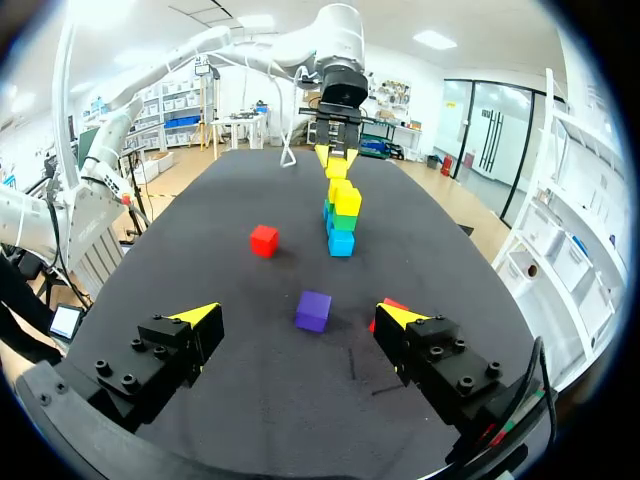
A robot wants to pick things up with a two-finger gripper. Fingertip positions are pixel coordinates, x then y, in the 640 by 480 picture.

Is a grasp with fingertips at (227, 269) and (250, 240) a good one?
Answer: No

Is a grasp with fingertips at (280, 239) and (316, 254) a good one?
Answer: No

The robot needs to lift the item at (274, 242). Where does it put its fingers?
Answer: [[249, 241], [281, 250]]

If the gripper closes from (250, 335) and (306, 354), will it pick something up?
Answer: No

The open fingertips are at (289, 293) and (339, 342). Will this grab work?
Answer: Yes

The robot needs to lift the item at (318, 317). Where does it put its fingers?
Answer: [[288, 310], [336, 321]]

